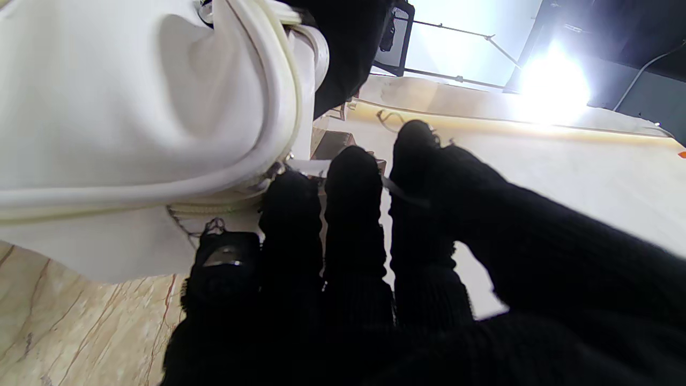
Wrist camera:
[INFO] more distant of the spot at (393, 130) / the spot at (141, 344): The spot at (393, 130)
[INFO] measured depth of the spot at (546, 125): 101 cm
[INFO] the spot at (626, 139) observed depth: 95 cm
[INFO] estimated 3D distance, the spot at (393, 130) to the spot at (34, 339): 93 cm
